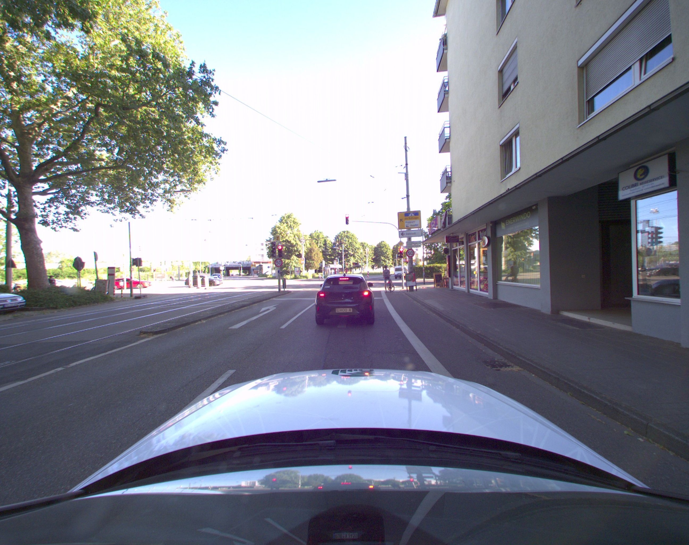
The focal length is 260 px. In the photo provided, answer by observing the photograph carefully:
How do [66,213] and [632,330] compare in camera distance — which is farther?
[66,213]

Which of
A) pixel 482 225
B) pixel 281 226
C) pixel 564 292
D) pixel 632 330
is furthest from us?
pixel 281 226

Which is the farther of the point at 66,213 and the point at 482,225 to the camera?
the point at 66,213

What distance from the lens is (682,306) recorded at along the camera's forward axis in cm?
400

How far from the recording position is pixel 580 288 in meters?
6.97

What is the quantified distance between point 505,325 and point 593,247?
140 inches

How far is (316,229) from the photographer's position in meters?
77.1

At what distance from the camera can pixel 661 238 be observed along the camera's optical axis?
4.44 m

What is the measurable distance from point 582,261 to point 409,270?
3183 centimetres

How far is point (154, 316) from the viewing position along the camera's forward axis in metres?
9.45

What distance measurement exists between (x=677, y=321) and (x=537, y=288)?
12.6ft

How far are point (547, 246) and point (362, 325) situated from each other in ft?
18.2

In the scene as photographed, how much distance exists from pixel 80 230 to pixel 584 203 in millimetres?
28126

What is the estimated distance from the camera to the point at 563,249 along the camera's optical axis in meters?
7.01

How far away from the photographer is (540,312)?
7.24m

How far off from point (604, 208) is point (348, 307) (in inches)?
297

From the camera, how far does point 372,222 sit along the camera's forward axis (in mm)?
20650

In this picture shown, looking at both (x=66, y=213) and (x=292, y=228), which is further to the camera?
(x=292, y=228)

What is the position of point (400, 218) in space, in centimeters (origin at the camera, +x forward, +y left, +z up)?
(1759, -350, 356)

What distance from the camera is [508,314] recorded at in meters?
7.20

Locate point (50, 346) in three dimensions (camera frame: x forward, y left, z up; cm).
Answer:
(551, 638, -160)

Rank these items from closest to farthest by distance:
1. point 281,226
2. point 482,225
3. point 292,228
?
point 482,225 < point 281,226 < point 292,228

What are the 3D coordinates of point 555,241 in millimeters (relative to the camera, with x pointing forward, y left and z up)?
(7031, -5617, 802)
